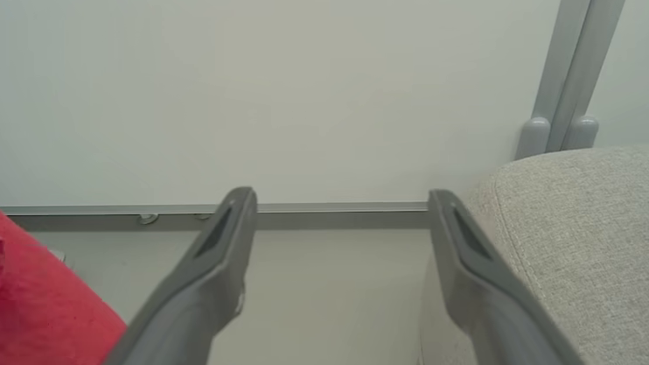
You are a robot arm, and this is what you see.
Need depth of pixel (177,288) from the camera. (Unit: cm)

Around 7.9 centimetres.

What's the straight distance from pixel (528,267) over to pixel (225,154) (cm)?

Just about 49.9 centimetres.

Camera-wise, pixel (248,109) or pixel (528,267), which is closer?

It looks like pixel (528,267) is nearer.

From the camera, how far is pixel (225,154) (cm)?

It's roughly 67.7 centimetres from the lens.

